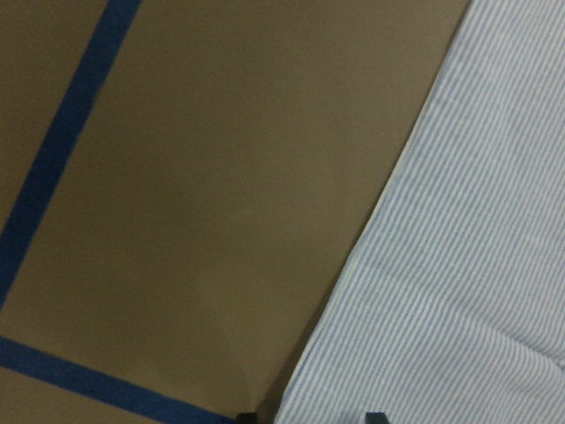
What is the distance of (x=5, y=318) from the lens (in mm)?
140

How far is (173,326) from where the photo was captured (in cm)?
14.8

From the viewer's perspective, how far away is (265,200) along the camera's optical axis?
0.495 ft

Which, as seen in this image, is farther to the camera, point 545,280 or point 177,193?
point 545,280

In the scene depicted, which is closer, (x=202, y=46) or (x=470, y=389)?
(x=202, y=46)

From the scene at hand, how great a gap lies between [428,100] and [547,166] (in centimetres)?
5.8

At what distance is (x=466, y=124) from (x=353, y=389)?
0.112 m

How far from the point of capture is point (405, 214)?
158 millimetres

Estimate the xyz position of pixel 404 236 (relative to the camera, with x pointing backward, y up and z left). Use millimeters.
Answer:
(-158, -8, -47)

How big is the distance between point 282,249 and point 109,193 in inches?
2.54

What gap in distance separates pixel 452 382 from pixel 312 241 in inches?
3.19

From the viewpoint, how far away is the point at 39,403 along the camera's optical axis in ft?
0.468

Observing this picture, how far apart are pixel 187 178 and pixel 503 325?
0.453 ft

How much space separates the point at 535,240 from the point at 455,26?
91 mm

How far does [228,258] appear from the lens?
0.492ft

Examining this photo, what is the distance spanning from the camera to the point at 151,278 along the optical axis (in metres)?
0.146

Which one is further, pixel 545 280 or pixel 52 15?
pixel 545 280

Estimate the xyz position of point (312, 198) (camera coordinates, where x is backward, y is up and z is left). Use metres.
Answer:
(-0.153, 0.006, -0.011)

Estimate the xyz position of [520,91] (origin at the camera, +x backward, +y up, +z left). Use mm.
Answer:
(-163, 49, -95)

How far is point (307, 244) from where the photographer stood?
15.4cm

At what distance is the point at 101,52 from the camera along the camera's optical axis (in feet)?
0.459
